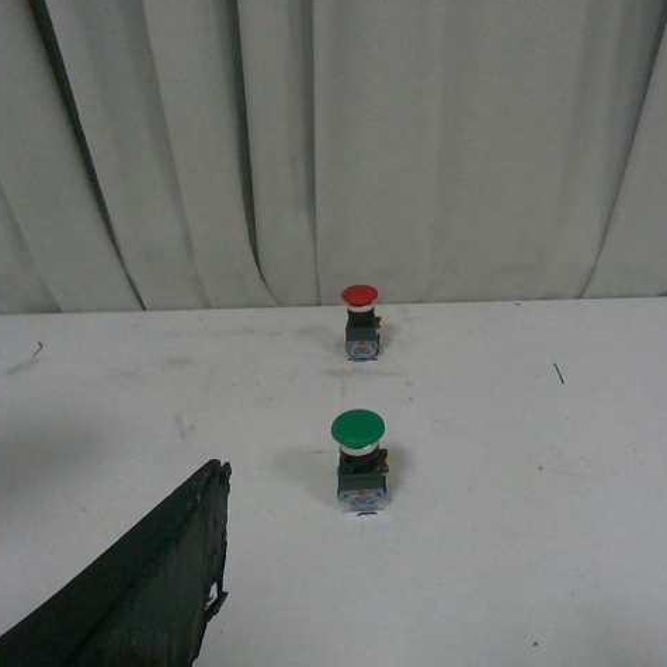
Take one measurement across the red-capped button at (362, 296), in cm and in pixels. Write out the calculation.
Actual span ≈ 3.6 cm
Endpoints: (341, 296), (377, 296)
Span in pixels = 377 - 341 = 36 px
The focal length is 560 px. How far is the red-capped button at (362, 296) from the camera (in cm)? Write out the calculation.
Depth = focal length × actual span / span in pixels = 560 × 3.6 / 36 = 56.0 cm
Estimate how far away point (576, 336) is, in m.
0.64
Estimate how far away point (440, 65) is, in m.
0.54
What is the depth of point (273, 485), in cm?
45.4
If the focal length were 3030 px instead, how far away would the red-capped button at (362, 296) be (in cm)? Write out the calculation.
Depth = focal length × actual span / span in pixels = 3030 × 3.6 / 36 = 303.0 cm
